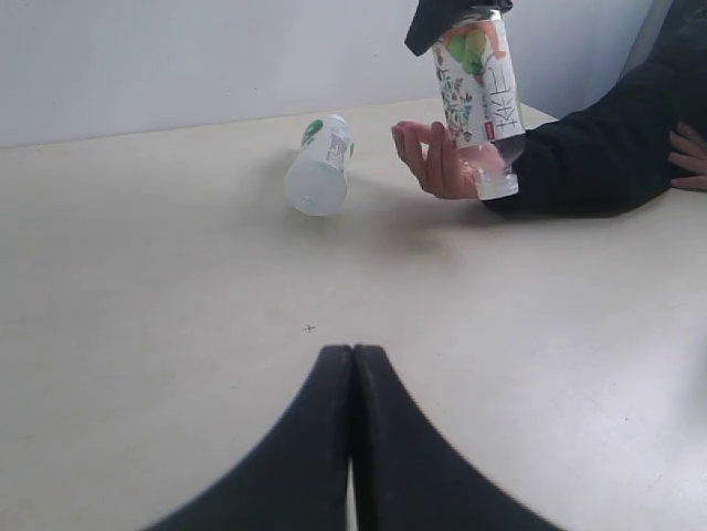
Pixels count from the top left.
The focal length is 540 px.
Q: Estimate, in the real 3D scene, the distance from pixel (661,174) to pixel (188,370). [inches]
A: 24.7
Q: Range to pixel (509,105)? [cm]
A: 42.1
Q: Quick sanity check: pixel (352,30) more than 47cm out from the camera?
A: yes
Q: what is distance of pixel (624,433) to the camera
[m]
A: 0.382
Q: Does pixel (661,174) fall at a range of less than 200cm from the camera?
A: yes
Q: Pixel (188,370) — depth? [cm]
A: 37.6
